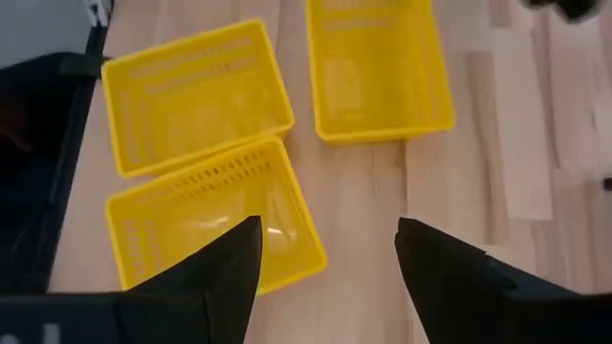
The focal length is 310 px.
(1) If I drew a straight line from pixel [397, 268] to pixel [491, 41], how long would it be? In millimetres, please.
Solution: 260 mm
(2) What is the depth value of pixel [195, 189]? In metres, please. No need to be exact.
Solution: 0.28 m
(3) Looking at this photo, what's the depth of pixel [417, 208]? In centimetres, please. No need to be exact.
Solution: 29 cm
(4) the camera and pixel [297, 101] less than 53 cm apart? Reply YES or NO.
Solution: YES
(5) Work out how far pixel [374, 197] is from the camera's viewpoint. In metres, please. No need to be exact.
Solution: 0.30 m
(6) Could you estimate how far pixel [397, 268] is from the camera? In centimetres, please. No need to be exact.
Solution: 28 cm
